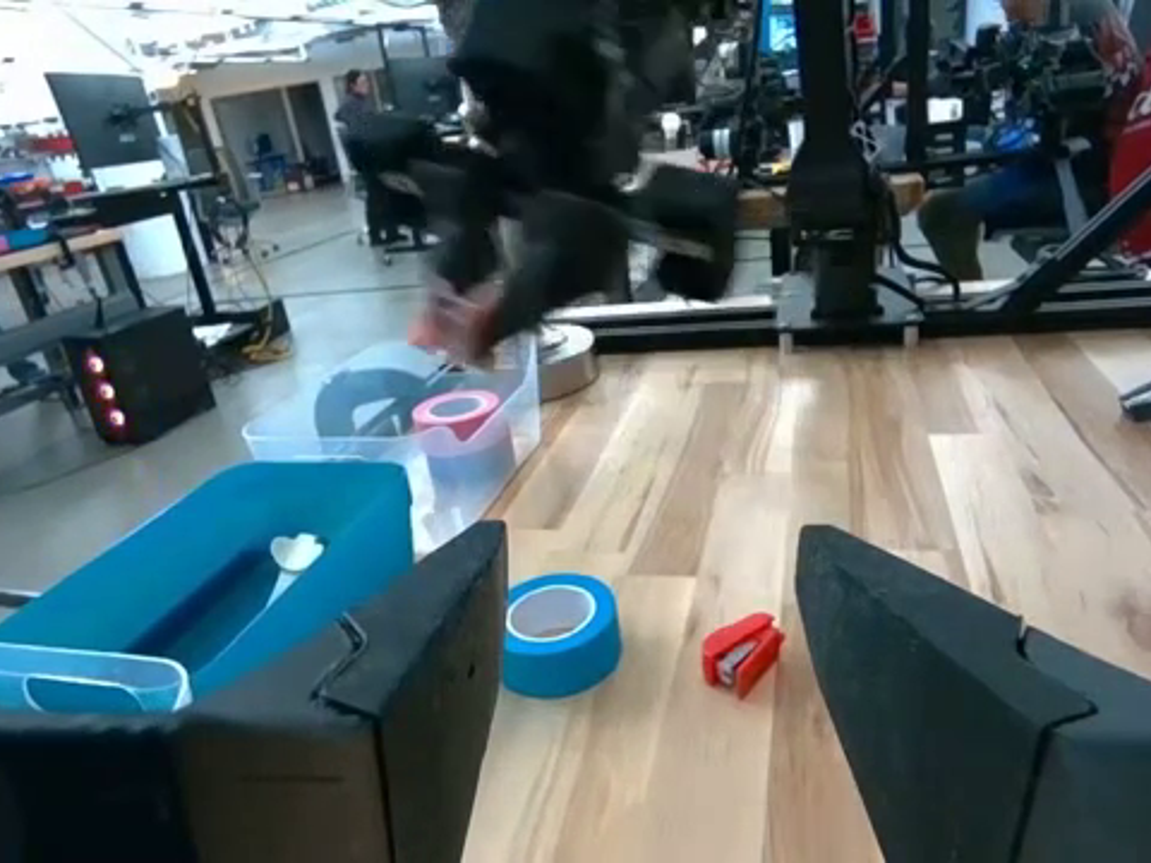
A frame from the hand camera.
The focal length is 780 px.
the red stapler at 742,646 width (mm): 26
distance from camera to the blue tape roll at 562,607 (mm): 380
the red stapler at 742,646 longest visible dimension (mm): 42
